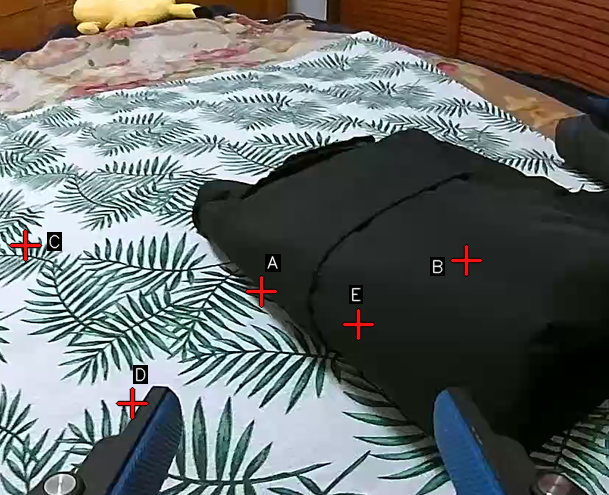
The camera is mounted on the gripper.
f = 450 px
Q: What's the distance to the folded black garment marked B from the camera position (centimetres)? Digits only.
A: 19.7
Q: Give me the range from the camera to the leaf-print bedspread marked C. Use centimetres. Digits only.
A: 37.9
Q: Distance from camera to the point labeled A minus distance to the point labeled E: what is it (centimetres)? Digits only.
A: 10.8
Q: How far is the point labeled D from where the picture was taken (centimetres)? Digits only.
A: 23.0
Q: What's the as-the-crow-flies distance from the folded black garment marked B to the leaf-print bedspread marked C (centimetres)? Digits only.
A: 38.7
